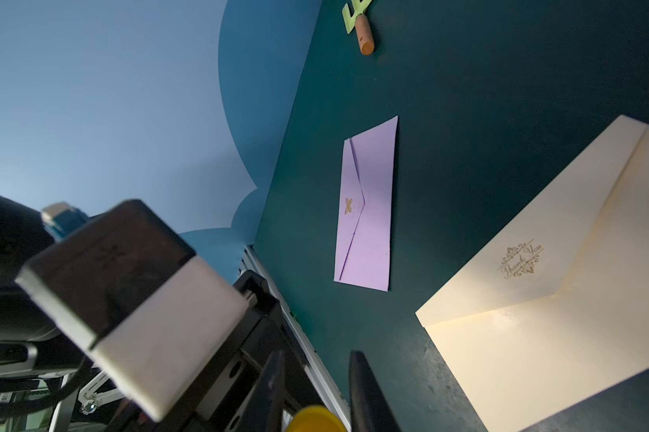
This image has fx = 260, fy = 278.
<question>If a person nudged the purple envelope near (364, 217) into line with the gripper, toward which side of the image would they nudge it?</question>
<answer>left</answer>
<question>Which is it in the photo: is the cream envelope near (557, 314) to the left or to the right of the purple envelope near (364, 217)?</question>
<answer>right</answer>
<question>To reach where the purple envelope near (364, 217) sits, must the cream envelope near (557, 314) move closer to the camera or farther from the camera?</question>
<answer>farther</answer>
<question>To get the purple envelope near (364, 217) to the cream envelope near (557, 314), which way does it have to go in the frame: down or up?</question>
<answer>down</answer>
